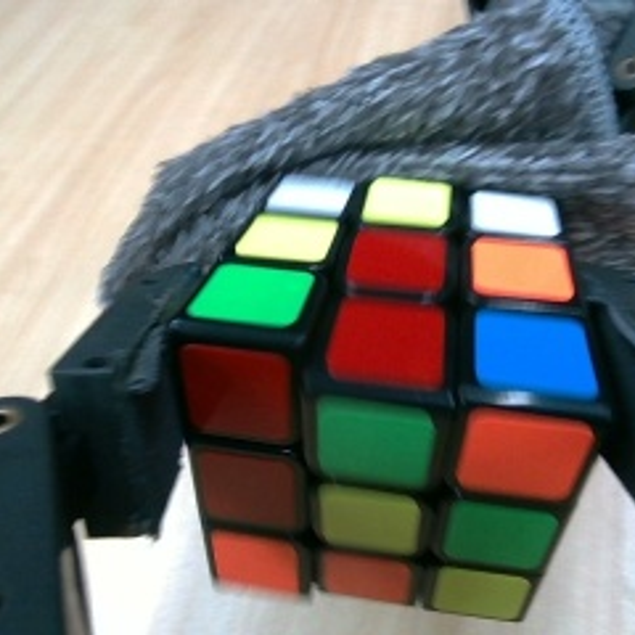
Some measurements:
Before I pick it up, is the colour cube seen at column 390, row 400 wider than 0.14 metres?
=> nope
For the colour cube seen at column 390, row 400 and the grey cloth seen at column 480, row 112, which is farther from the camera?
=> The grey cloth, by depth.
